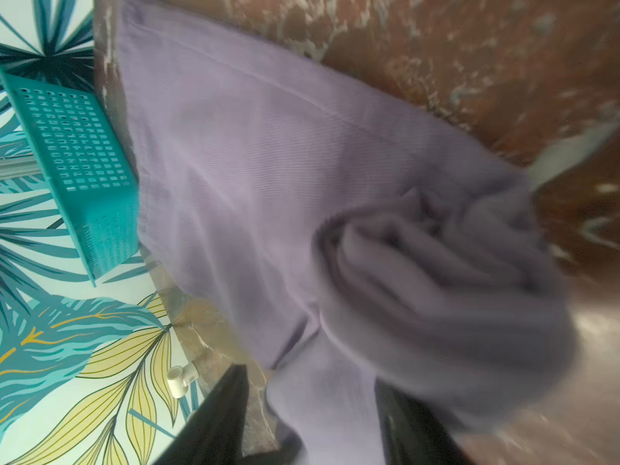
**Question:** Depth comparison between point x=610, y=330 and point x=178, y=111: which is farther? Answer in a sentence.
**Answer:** Comparing point x=178, y=111 and point x=610, y=330, the more distant object is point x=178, y=111.

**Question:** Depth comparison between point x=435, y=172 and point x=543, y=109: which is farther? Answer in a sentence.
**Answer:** Comparing point x=543, y=109 and point x=435, y=172, the more distant object is point x=435, y=172.

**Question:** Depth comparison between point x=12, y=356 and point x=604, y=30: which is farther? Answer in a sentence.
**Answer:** Comparing point x=604, y=30 and point x=12, y=356, the more distant object is point x=12, y=356.

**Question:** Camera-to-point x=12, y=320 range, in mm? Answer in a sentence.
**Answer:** From the lens, point x=12, y=320 is about 547 mm away.

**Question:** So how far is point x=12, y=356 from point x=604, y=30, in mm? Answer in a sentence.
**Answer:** Between point x=12, y=356 and point x=604, y=30, the distance is 875 mm.

